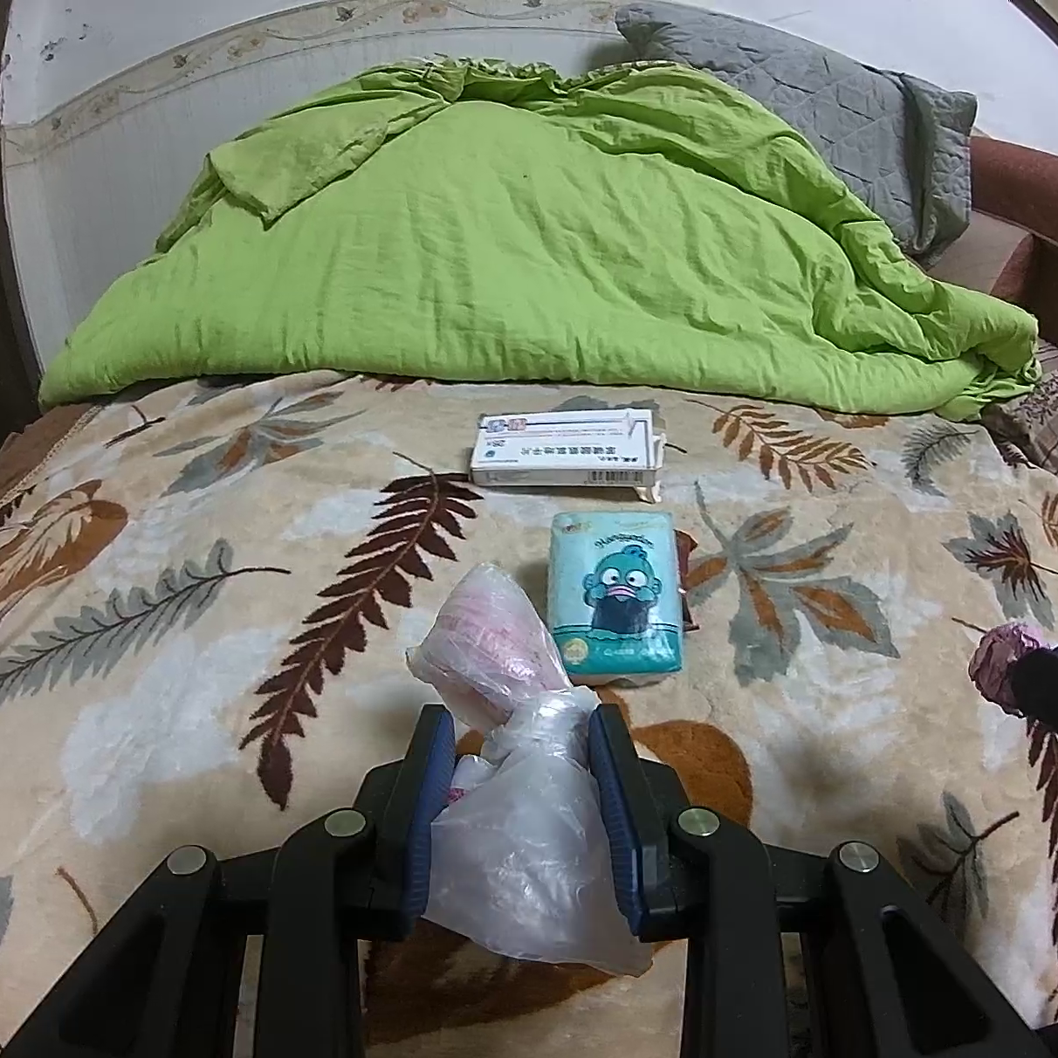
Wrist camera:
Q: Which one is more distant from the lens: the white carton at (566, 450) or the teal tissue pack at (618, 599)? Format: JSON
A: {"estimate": "white carton"}
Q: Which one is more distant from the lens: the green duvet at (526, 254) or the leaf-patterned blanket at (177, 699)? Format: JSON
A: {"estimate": "green duvet"}
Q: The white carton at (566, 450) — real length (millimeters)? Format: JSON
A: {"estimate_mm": 118}
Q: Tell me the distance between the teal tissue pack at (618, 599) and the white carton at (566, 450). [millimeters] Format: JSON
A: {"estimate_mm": 131}
